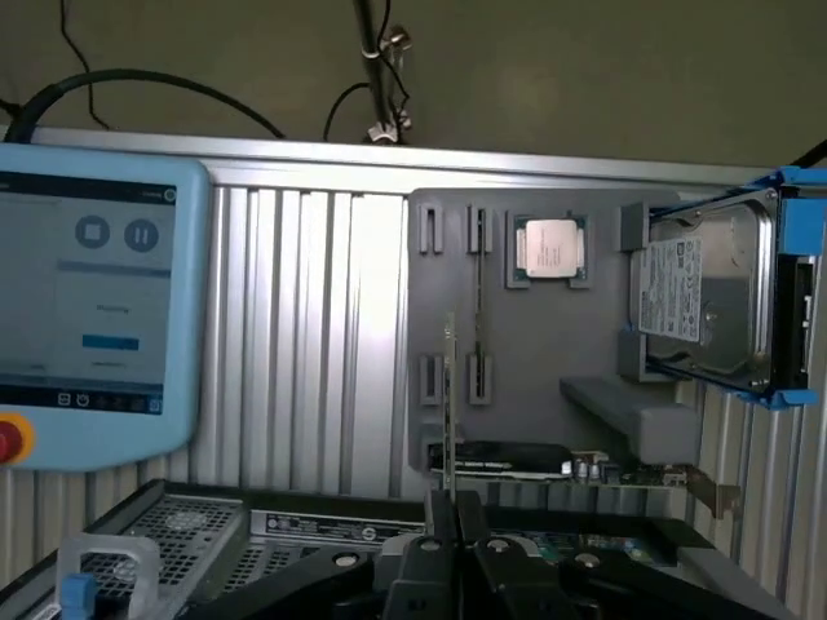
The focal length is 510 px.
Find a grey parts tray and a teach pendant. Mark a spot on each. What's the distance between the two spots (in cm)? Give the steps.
Grey parts tray: at (593, 349), depth ≈ 38.9 cm
Teach pendant: at (92, 323), depth ≈ 36.0 cm
Gap in the image plane ≈ 36.8 cm
Depth gap = 38.9 - 36.0 = 2.9 cm
Straight-line distance = sqrt(gap in the image plane^2 + depth gap^2) = sqrt(36.8^2 + 2.9^2) = 36.9 cm
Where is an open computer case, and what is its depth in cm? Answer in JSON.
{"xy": [323, 522], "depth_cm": 38.4}
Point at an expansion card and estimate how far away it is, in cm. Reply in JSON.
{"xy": [517, 459], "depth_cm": 32.1}
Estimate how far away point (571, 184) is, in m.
0.396
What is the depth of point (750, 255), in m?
0.248
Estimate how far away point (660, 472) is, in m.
0.316
